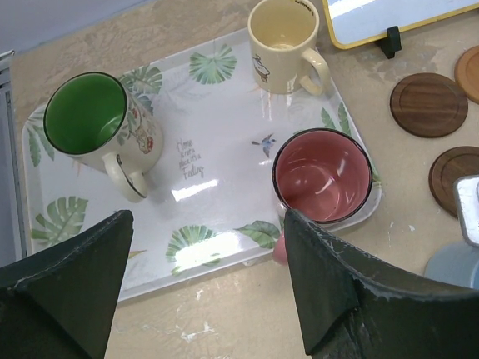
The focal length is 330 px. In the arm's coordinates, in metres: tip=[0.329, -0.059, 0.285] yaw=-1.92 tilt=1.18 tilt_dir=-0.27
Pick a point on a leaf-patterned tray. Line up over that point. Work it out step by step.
Leaf-patterned tray: pixel (207, 217)
Where the gripper would land: (256, 254)
Gap right in the picture ≈ -0.060 m
Gap up in the picture ≈ 0.046 m
Picture right, in the arm's axes = (cos(yaw), sin(yaw)) = (cos(-1.92), sin(-1.92)) = (-0.342, -0.940)
Picture up, in the arm's axes = (-sin(yaw), cos(yaw)) = (0.940, -0.342)
Move = gap right × picture right + gap up × picture up = -0.060 × (-0.342, -0.940) + 0.046 × (0.940, -0.342) = (0.064, 0.041) m
Target = tip + move = (0.329, -0.059) + (0.064, 0.041) = (0.393, -0.018) m
Length of the move = √(0.064² + 0.041²) = 0.076 m
Lined up already (within 0.02 m)? 0.076 ≥ 0.02, so no
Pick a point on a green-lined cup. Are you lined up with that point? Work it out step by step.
Green-lined cup: pixel (97, 123)
Where the gripper would land: (256, 254)
Gap right in the picture ≈ -0.208 m
Gap up in the picture ≈ 0.172 m
Picture right, in the arm's axes = (cos(yaw), sin(yaw)) = (cos(-1.92), sin(-1.92)) = (-0.342, -0.940)
Picture up, in the arm's axes = (-sin(yaw), cos(yaw)) = (0.940, -0.342)
Move = gap right × picture right + gap up × picture up = -0.208 × (-0.342, -0.940) + 0.172 × (0.940, -0.342) = (0.233, 0.137) m
Target = tip + move = (0.329, -0.059) + (0.233, 0.137) = (0.562, 0.078) m
Length of the move = √(0.233² + 0.137²) = 0.270 m
Lined up (within 0.02 m)? 0.270 ≥ 0.02, so no
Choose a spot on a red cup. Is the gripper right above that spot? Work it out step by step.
Red cup: pixel (322, 167)
Where the gripper would land: (256, 254)
Gap right in the picture ≈ 0.083 m
Gap up in the picture ≈ 0.098 m
Picture right, in the arm's axes = (cos(yaw), sin(yaw)) = (cos(-1.92), sin(-1.92)) = (-0.342, -0.940)
Picture up, in the arm's axes = (-sin(yaw), cos(yaw)) = (0.940, -0.342)
Move = gap right × picture right + gap up × picture up = 0.083 × (-0.342, -0.940) + 0.098 × (0.940, -0.342) = (0.064, -0.112) m
Target = tip + move = (0.329, -0.059) + (0.064, -0.112) = (0.393, -0.171) m
Length of the move = √(0.064² + (-0.112)²) = 0.129 m
Lined up (within 0.02 m)? 0.129 ≥ 0.02, so no
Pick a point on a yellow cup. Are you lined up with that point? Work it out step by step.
Yellow cup: pixel (283, 22)
Where the gripper would land: (256, 254)
Gap right in the picture ≈ 0.048 m
Gap up in the picture ≈ 0.276 m
Picture right, in the arm's axes = (cos(yaw), sin(yaw)) = (cos(-1.92), sin(-1.92)) = (-0.342, -0.940)
Picture up, in the arm's axes = (-sin(yaw), cos(yaw)) = (0.940, -0.342)
Move = gap right × picture right + gap up × picture up = 0.048 × (-0.342, -0.940) + 0.276 × (0.940, -0.342) = (0.243, -0.140) m
Target = tip + move = (0.329, -0.059) + (0.243, -0.140) = (0.572, -0.199) m
Length of the move = √(0.243² + (-0.140)²) = 0.280 m
Lined up (within 0.02 m)? 0.280 ≥ 0.02, so no
